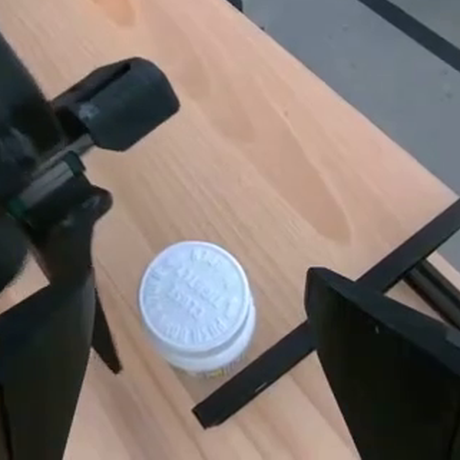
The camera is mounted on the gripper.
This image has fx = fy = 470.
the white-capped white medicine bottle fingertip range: 74mm
